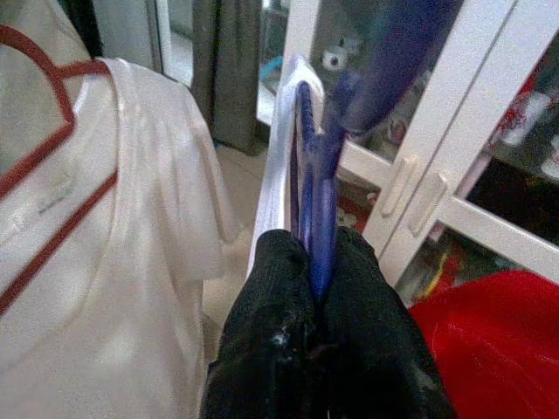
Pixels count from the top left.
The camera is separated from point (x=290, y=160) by 156 millimeters.
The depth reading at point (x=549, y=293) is 178 millimeters.
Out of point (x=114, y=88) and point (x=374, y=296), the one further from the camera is point (x=114, y=88).
